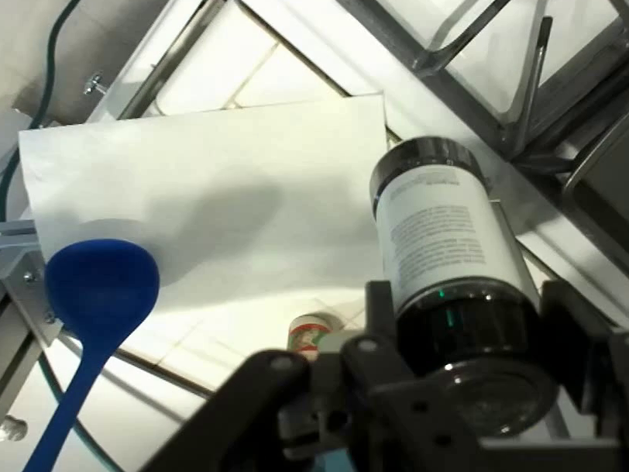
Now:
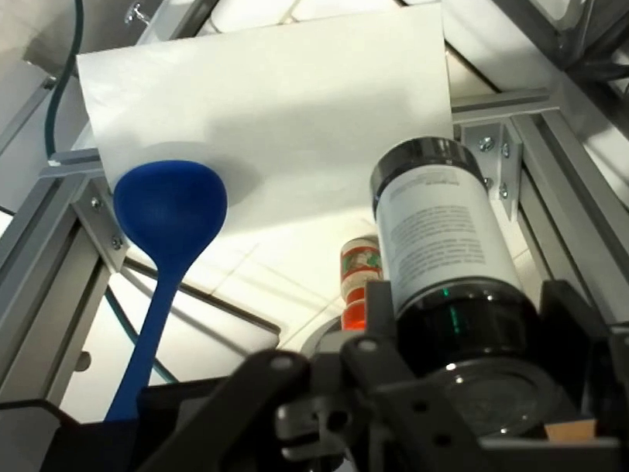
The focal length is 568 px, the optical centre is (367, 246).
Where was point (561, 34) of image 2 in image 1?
[504, 127]
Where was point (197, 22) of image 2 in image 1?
[147, 101]
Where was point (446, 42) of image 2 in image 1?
[389, 132]
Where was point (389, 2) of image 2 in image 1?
[331, 93]
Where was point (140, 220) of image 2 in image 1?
[70, 297]
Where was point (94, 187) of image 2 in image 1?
[29, 260]
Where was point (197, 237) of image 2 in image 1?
[127, 317]
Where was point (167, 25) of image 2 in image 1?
[119, 102]
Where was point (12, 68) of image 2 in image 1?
[0, 115]
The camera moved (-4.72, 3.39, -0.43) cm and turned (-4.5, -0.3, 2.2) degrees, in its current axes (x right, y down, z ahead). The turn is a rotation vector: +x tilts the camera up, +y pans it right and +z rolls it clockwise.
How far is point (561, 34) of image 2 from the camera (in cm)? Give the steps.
In image 1: (504, 127)
Lens distortion: small
Without the rotation = (504, 127) rotated by (4.5, 0.3, -2.2) degrees = (504, 74)
Disparity in x = 504 - 561 = -57 px
Pixels from centre = 504 - 367 = 137 px
Depth = (focal length * move right - pixels from centre * move ahead) / disparity = (568 * (-4.72) - 137 * (-0.43)) / (-57) = (-2680.96 - (-58.91)) / (-57) = -2622.05 / (-57) = 46.0 cm
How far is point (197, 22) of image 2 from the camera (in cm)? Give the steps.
In image 1: (147, 101)
Lens distortion: small
Without the rotation = (147, 101) rotated by (4.5, 0.3, -2.2) degrees = (139, 62)
Disparity in x = 139 - 197 = -58 px
Pixels from centre = 139 - 367 = -228 px
Depth = (focal length * move right - pixels from centre * move ahead) / disparity = (568 * (-4.72) - (-228) * (-0.43)) / (-58) = (-2680.96 - 98.04) / (-58) = -2779 / (-58) = 47.9 cm
